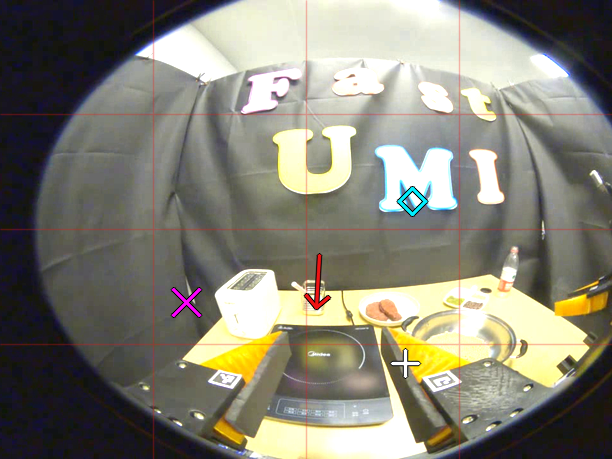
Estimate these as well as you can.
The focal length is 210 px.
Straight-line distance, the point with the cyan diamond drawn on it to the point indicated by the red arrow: 63.1 cm.
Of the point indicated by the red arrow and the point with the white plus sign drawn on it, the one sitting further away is the point indicated by the red arrow.
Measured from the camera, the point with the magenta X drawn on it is 85.5 cm away.
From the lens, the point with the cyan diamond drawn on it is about 78.0 cm away.
